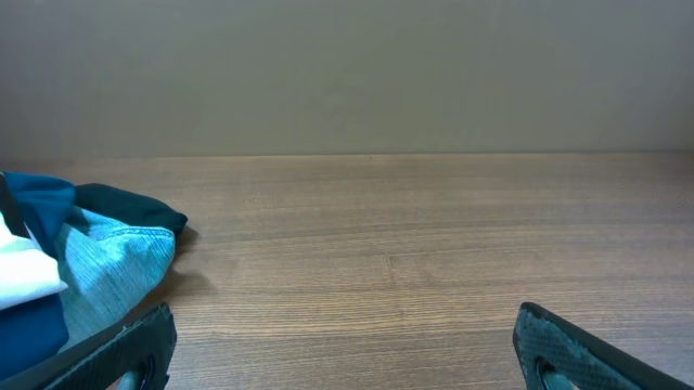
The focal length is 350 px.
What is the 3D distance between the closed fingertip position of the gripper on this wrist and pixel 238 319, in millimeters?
243

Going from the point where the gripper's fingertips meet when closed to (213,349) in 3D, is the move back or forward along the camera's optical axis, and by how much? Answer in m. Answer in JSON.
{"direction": "forward", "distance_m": 0.184}

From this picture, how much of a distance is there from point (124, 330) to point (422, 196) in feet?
1.482

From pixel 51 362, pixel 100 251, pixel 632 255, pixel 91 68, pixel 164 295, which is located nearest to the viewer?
pixel 51 362

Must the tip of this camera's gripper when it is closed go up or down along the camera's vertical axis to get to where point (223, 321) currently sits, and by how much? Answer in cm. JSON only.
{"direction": "down", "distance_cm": 7.5}

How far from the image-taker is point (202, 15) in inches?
19.41

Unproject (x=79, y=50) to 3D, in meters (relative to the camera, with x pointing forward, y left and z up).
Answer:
(0.506, 0.391, 0.212)

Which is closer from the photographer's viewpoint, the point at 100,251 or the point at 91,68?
the point at 100,251

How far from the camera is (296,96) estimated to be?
0.564m

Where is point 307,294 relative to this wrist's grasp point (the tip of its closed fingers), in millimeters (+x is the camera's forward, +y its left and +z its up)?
(238, 38, -59)

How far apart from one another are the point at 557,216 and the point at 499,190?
0.086 m

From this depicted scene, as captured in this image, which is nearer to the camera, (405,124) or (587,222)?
(587,222)

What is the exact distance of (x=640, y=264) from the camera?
38.1 centimetres

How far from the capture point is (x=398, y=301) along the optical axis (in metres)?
0.328

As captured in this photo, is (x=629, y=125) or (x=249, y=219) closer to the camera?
(x=249, y=219)

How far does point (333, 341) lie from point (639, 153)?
704 millimetres

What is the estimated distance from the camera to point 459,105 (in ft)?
1.930

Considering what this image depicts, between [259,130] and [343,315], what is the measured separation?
14.90 inches

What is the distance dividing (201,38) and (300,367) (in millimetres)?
469

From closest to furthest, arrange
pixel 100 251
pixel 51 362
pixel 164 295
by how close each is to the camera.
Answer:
pixel 51 362, pixel 100 251, pixel 164 295

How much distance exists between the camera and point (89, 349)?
2.63 inches

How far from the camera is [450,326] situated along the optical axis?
30.4 cm

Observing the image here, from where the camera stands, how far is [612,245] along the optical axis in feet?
1.346

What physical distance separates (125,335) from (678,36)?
0.793 m

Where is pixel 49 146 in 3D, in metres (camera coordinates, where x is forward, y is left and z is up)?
(0.580, 0.498, 0.082)

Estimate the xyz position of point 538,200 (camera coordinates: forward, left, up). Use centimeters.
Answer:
(49.4, -26.8, -0.7)

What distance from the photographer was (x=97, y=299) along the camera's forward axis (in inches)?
10.32
